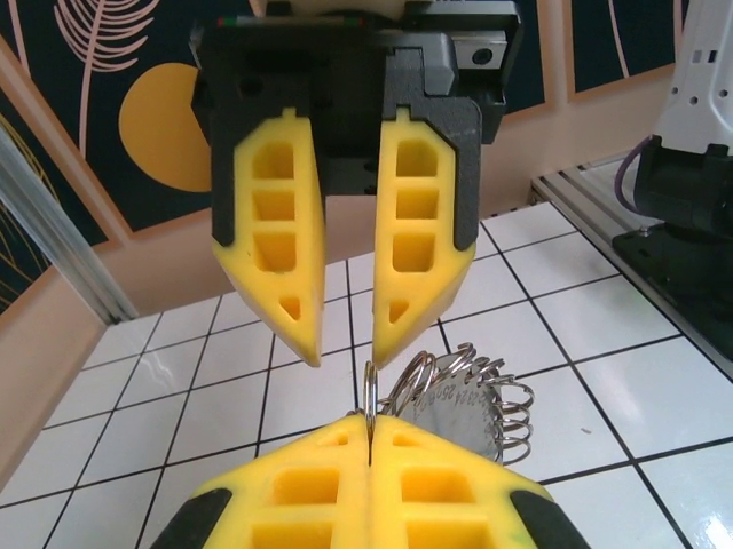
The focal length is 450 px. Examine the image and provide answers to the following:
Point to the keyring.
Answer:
(372, 395)

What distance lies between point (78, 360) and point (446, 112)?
2.372ft

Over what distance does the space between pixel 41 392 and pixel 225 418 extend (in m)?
0.317

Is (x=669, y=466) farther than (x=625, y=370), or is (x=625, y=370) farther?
(x=625, y=370)

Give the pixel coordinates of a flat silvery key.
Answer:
[465, 404]

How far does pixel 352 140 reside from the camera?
0.156m

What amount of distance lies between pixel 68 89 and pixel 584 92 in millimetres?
713

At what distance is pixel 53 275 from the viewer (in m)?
0.690

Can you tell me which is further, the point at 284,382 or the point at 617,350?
the point at 284,382

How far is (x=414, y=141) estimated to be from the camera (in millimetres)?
118

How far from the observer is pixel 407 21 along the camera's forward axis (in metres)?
0.133

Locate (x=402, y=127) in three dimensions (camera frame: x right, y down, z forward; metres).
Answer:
(0.010, -0.039, 0.118)

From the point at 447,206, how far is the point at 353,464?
70mm

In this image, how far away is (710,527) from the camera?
0.905 feet

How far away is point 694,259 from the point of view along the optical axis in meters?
0.397

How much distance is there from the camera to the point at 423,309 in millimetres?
114

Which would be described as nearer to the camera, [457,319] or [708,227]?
[708,227]

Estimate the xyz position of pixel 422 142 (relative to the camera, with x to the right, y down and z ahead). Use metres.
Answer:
(0.015, -0.035, 0.118)

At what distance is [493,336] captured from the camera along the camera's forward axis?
0.457 m
